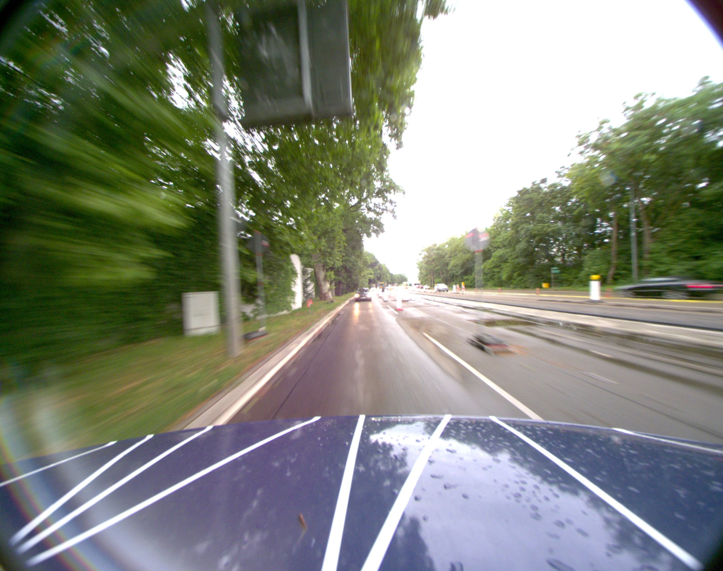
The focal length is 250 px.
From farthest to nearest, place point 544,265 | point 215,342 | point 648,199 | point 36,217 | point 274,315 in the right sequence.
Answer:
point 544,265
point 648,199
point 274,315
point 215,342
point 36,217

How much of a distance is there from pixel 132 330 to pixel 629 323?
15536 mm

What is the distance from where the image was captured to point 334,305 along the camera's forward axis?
1894 cm

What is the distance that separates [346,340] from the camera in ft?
26.2

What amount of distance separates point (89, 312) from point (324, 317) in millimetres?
8371

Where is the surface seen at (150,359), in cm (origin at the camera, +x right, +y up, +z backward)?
(-463, -155, -553)

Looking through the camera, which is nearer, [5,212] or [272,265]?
[5,212]

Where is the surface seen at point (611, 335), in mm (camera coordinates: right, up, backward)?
(7038, -1343, -7181)

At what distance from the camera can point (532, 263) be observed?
135 ft

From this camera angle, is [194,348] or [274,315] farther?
[274,315]

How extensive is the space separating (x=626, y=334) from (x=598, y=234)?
37682 millimetres

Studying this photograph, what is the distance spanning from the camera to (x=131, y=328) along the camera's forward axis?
6.81 metres

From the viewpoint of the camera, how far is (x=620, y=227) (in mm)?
30345

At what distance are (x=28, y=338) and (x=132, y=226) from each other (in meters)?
3.20

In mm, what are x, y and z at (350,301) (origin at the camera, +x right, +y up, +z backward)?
(-1363, -1442, -27866)

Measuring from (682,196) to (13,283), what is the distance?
3622cm

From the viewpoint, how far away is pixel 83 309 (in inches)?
218

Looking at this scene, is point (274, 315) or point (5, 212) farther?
point (274, 315)

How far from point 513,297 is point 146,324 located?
24.5m

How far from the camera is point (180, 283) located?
7815mm

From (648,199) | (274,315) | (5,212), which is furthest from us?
(648,199)

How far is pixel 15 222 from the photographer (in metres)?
3.55

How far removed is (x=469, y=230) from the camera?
73193 mm
